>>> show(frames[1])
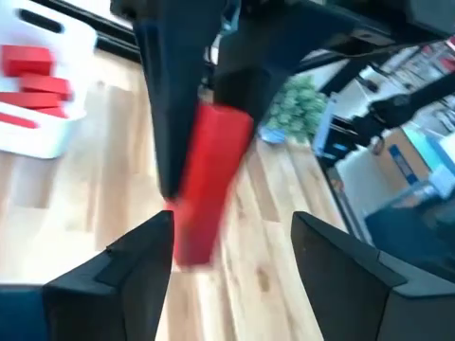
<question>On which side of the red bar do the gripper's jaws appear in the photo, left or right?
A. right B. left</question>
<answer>A.</answer>
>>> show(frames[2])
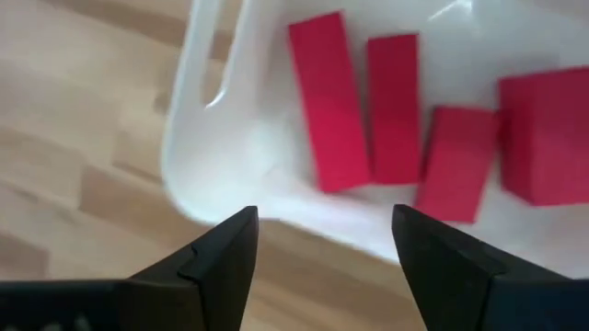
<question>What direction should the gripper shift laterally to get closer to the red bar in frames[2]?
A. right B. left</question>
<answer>A.</answer>
